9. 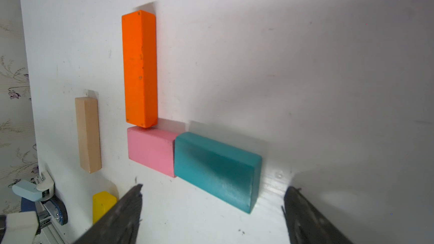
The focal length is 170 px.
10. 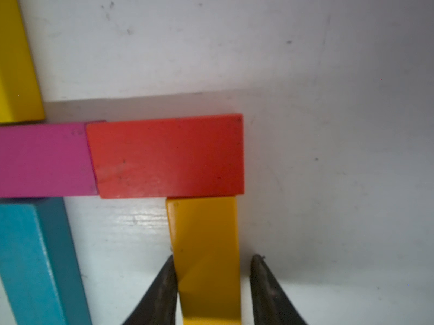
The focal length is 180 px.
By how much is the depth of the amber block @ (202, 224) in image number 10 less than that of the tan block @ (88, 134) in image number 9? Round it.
5 in

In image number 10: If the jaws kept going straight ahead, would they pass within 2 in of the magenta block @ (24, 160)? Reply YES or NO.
NO

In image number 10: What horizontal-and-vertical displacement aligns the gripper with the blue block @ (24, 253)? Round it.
Left by 4 in; up by 0 in

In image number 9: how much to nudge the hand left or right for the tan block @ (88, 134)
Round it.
Left by 6 in

